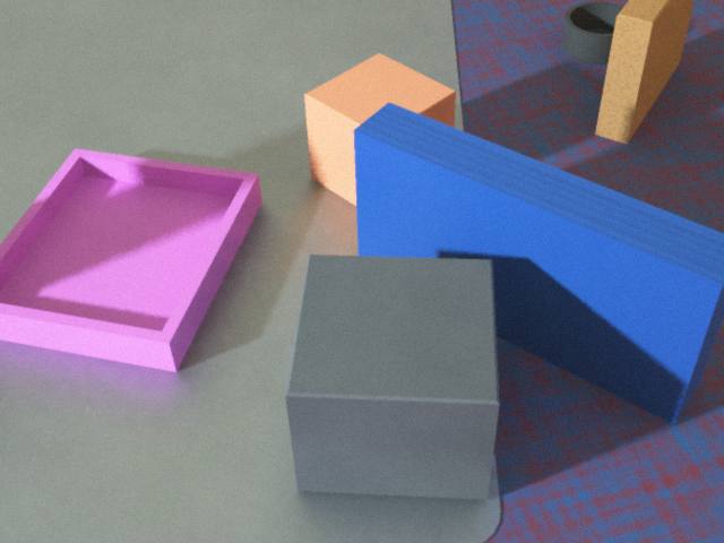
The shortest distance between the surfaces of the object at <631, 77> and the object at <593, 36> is 1.0 centimeters.
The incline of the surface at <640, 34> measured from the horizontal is 90 degrees.
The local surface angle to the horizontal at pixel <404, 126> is 0 degrees.
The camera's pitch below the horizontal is 44 degrees.
